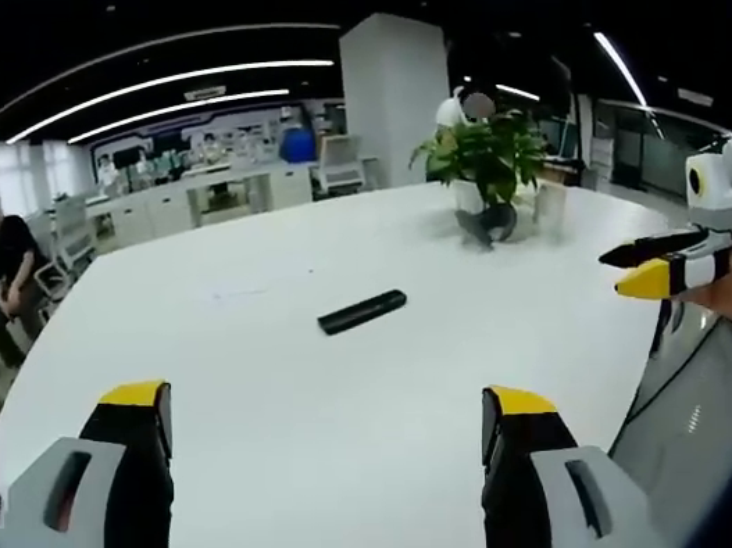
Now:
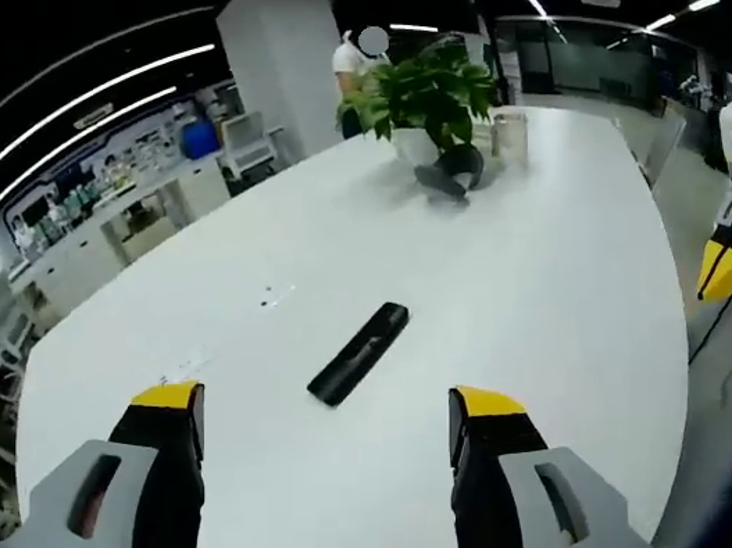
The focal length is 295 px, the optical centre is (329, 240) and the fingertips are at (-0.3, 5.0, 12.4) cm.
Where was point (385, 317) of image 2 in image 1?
[389, 297]
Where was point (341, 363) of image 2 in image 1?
[346, 313]
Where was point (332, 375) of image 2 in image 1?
[337, 318]
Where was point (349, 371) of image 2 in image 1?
[350, 319]
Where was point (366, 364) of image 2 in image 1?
[363, 318]
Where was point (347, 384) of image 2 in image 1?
[346, 325]
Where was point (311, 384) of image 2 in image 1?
[320, 318]
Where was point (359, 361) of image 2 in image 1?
[359, 315]
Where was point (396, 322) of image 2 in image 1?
[394, 302]
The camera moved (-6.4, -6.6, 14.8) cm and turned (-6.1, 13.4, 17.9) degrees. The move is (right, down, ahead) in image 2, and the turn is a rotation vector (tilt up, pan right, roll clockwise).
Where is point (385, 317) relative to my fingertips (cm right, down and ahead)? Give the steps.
In image 1: (389, 297)
Lens distortion: small
Corrected for the turn = (389, 297) rotated by (6.1, -13.4, -17.9) degrees = (329, 254)
Disparity in y = 254 - 317 = -63 px
Pixels from centre = 254 - 240 = 14 px
Depth = (focal length * move down - pixels from centre * move ahead) / disparity = (295 * (-6.6) - 14 * 14.8) / (-63) = (-1947 - 207.2) / (-63) = -2154.2 / (-63) = 34.2 cm
Right of the camera ≈ 6.7 cm
Down from the camera ≈ 9.2 cm
From the fingertips = (right, down, depth) - fingertips = (6.7, 9.2, 34.2) - (-0.3, 5.0, 12.4) = (7.0, 4.2, 21.8) cm
If I closed now, would that point be between the fingertips? no
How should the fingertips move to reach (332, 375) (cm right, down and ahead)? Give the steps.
In image 1: (337, 318)
Lens distortion: too large to triangulate
Depth by eye ≈ 29.2 cm
Right of the camera ≈ 0.3 cm
Down from the camera ≈ 14.4 cm
From the fingertips = (right, down, depth) - fingertips = (0.3, 14.4, 29.2) - (-0.3, 5.0, 12.4) = (0.6, 9.4, 16.8) cm
If I closed now, would that point be between the fingertips? no
